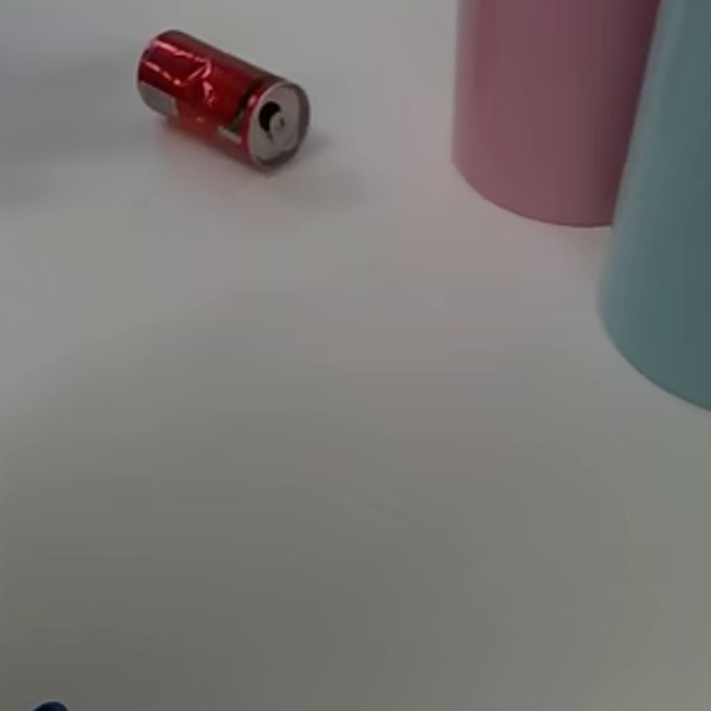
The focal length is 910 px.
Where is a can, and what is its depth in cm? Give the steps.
Position in the image: (219, 97)
Endpoints: (139, 58), (302, 139)
Span in pixels = √((302 - 139)² + (139 - 58)²) = 182 px
True span ≈ 11.1 cm
Distance = focal length × true span / span in pixels = 910 × 11.1 / 182 = 55.5 cm
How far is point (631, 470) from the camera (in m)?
0.41
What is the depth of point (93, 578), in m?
0.37
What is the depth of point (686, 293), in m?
0.40
